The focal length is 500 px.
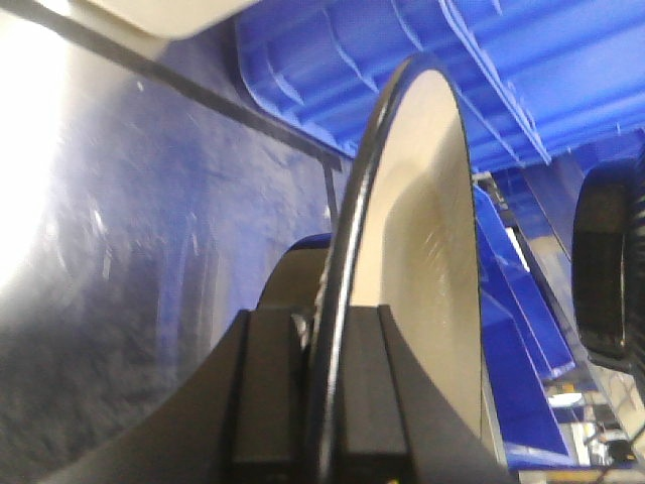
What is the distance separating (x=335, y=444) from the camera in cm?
7.0

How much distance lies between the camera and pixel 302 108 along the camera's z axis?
0.436 metres

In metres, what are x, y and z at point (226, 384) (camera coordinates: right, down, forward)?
(-0.014, 0.026, 0.079)

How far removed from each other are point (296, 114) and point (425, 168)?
0.273 meters

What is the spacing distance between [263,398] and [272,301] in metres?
0.091

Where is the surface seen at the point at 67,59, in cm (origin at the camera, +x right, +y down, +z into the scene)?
(-13.3, -8.7, 27.2)

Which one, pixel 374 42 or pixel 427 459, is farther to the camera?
pixel 374 42

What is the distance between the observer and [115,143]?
283 mm

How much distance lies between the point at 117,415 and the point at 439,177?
0.183 meters

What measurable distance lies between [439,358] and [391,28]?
236 millimetres

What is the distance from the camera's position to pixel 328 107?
43.2 centimetres

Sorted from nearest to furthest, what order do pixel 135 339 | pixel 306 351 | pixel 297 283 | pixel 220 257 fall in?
pixel 306 351
pixel 297 283
pixel 135 339
pixel 220 257

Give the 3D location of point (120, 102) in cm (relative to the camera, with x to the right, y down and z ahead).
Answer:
(-11.4, -7.0, 29.6)

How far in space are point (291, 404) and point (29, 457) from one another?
0.580ft

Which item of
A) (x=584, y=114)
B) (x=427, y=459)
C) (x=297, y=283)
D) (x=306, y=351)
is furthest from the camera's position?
(x=584, y=114)

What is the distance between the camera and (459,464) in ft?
0.213

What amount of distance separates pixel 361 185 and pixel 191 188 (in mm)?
251

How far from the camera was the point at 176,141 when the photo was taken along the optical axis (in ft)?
1.085

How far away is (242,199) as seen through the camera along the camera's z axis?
37.3cm

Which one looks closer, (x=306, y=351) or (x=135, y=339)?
(x=306, y=351)

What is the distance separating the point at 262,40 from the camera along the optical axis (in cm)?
39.9

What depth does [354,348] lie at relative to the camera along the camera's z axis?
8.6cm

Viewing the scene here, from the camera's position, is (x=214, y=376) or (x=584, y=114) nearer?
(x=214, y=376)
